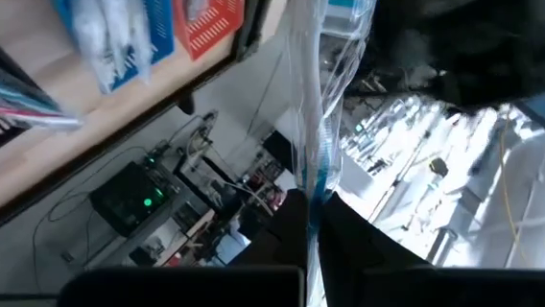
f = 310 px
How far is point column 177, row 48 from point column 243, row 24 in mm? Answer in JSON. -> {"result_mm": 164}
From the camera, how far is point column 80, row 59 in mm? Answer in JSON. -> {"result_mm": 392}
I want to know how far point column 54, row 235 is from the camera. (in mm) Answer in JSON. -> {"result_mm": 2657}
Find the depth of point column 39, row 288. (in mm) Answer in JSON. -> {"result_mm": 3145}
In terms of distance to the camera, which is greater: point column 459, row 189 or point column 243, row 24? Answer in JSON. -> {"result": "point column 459, row 189"}
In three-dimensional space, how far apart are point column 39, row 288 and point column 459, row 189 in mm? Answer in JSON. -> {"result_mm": 4445}
